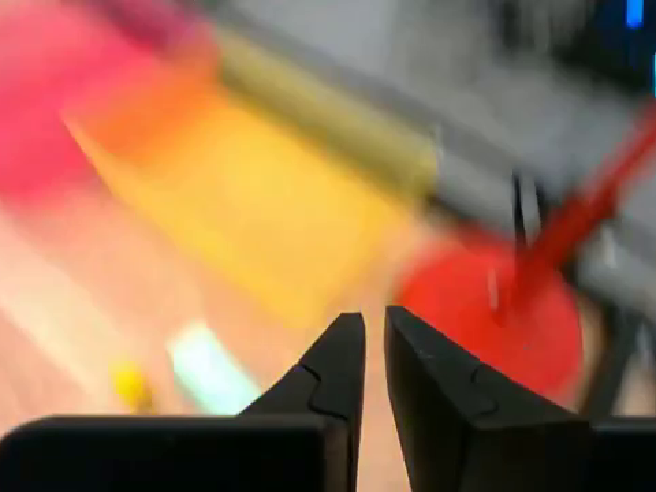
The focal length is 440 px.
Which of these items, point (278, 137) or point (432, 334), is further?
point (278, 137)

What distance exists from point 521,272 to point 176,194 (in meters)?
0.28

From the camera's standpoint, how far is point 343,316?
0.10 m

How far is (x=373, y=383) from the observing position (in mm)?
317

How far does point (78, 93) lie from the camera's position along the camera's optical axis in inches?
17.35

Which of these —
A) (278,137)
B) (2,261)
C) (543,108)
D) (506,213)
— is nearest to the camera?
(2,261)

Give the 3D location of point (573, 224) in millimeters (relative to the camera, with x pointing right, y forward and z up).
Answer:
(135, 242, 12)

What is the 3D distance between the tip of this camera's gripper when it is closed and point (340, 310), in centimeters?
23.7

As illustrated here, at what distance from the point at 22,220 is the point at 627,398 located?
0.49m

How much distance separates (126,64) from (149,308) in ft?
0.95

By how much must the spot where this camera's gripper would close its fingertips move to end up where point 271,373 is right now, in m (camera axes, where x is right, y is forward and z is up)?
(-0.051, 0.204, -0.071)

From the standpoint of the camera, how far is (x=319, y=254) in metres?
0.37

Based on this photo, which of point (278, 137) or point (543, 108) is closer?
point (278, 137)

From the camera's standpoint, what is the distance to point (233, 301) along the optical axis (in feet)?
1.11

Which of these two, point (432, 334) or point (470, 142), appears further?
point (470, 142)

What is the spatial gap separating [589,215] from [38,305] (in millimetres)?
365

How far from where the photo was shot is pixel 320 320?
33.8cm

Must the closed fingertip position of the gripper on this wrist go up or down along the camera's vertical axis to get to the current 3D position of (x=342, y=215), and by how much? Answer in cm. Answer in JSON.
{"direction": "up", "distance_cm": 4.6}

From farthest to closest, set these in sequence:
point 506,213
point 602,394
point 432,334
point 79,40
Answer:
point 79,40, point 506,213, point 602,394, point 432,334

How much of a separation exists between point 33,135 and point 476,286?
41.3 centimetres

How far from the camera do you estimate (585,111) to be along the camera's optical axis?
0.55 meters

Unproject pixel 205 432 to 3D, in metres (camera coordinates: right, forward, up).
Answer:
(-0.010, 0.035, -0.015)

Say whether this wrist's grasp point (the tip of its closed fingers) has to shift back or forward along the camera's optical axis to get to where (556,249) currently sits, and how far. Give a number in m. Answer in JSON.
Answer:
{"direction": "forward", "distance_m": 0.153}

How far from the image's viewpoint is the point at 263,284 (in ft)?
1.05

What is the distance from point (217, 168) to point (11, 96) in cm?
22.3

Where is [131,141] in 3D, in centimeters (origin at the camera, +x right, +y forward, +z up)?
(-18.4, 41.4, 9.8)

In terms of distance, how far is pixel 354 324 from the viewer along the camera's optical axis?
0.09 m
